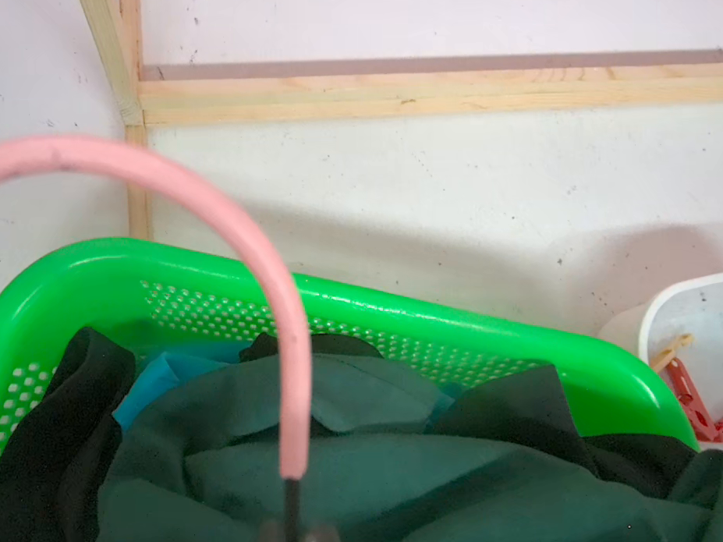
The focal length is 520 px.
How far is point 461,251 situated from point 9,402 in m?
0.306

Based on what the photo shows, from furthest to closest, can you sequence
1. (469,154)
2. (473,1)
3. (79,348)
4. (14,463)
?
(473,1) → (469,154) → (79,348) → (14,463)

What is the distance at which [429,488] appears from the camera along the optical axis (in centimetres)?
24.5

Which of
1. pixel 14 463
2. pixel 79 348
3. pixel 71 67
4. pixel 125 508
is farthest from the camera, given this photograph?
pixel 71 67

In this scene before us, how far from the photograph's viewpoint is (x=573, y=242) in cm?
43.1

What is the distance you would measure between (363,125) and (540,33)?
0.596 feet

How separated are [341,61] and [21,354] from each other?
0.300 meters

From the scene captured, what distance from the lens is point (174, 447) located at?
0.804 ft

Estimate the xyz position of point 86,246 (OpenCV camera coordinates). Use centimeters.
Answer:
(-13.9, -1.2, 24.5)

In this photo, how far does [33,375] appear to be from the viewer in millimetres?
253

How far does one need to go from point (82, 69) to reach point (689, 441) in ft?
1.439

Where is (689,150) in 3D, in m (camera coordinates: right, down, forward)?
(0.267, -0.095, 0.479)

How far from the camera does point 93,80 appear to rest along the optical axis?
355 millimetres

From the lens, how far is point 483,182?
0.421 meters

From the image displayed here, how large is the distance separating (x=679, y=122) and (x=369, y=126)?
270 mm

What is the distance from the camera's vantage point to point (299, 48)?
0.404m

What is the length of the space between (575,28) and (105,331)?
17.48 inches

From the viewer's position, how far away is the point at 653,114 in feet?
1.565

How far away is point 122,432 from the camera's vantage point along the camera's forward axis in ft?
0.871

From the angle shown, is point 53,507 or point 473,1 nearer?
point 53,507

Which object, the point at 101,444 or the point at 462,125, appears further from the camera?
the point at 462,125

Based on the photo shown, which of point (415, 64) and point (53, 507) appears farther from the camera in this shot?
point (415, 64)

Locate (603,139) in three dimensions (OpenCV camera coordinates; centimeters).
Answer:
(19.2, -10.1, 45.8)
